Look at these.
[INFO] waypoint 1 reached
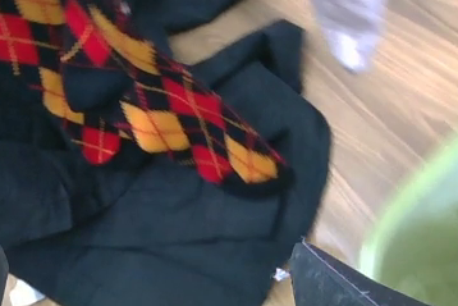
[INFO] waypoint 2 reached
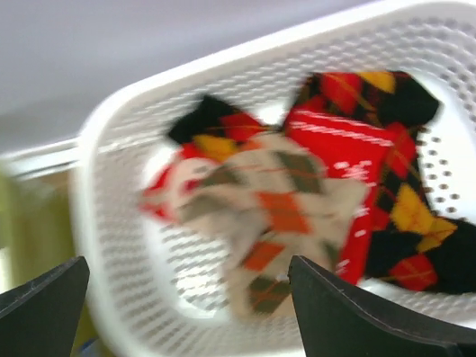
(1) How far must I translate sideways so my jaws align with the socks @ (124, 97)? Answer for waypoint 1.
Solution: Roughly 2 centimetres left for the socks @ (124, 97).
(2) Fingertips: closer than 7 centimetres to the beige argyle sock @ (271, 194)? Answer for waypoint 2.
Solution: Nope.
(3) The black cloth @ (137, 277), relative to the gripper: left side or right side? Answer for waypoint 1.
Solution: I'm going with left.
